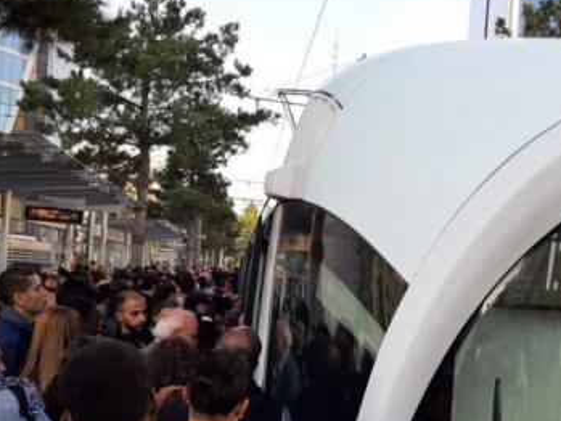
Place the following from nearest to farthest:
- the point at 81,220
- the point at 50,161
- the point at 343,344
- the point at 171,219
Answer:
the point at 343,344 < the point at 50,161 < the point at 81,220 < the point at 171,219

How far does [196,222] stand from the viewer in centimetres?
4413

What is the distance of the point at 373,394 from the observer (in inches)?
107

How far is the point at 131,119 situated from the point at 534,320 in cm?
3333

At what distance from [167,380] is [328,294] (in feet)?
2.44

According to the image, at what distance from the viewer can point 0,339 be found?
222 inches

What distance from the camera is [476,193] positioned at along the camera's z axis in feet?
9.04

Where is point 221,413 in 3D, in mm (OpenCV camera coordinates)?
(-172, 588, 2950)

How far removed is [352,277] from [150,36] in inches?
1337

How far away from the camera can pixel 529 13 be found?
2077 centimetres

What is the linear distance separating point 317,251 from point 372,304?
772 mm

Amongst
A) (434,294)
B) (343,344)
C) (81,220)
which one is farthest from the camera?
(81,220)

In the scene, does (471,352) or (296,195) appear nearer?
(471,352)

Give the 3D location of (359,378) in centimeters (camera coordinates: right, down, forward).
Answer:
(25, 53, 319)

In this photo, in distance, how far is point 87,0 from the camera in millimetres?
10206

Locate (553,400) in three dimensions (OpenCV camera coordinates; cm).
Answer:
(76, 53, 279)

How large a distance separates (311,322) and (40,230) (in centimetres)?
4096

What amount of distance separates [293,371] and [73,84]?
96.1 ft

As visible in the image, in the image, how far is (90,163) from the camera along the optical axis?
35.6m

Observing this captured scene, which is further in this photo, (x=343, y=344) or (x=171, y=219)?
(x=171, y=219)

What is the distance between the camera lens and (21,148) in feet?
47.5

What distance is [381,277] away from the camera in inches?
120

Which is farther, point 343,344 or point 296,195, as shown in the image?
point 296,195
